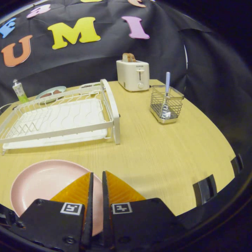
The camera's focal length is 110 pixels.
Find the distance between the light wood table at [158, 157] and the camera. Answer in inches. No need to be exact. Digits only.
9
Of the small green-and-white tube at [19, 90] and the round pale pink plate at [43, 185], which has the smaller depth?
round pale pink plate
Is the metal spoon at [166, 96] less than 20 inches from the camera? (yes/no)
yes
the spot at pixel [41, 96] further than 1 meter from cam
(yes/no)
no
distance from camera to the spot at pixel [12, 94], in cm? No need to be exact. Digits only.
54
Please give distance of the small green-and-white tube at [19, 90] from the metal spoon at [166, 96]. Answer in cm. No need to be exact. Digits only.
73
